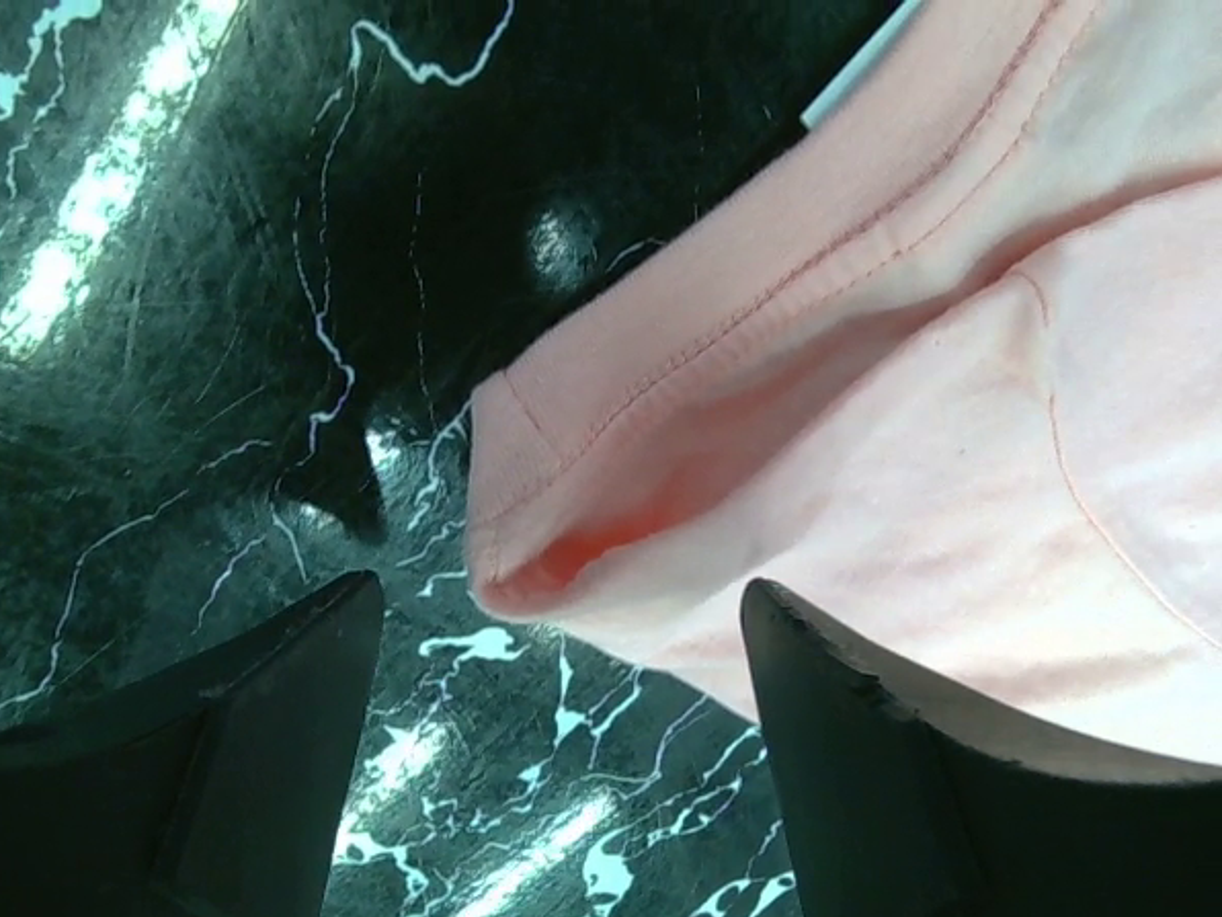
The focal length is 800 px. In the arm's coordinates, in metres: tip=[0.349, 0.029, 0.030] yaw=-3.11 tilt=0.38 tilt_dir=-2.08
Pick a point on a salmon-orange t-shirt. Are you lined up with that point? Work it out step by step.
Salmon-orange t-shirt: pixel (911, 388)
Spot straight below the gripper: (560, 603)
Gap right in the picture ≈ 0.070 m
Gap up in the picture ≈ 0.034 m
Picture right, in the arm's axes = (cos(yaw), sin(yaw)) = (cos(-3.11), sin(-3.11)) = (-1.000, -0.032)
Picture up, in the arm's axes = (-sin(yaw), cos(yaw)) = (0.032, -1.000)
Move = gap right × picture right + gap up × picture up = 0.070 × (-1.000, -0.032) + 0.034 × (0.032, -1.000) = (-0.069, -0.036) m
Target = tip + move = (0.349, 0.029) + (-0.069, -0.036) = (0.280, -0.007) m
Distance to move = √((-0.069)² + (-0.036)²) = 0.078 m
Lined up (within 0.02 m)? 0.078 ≥ 0.02, so no
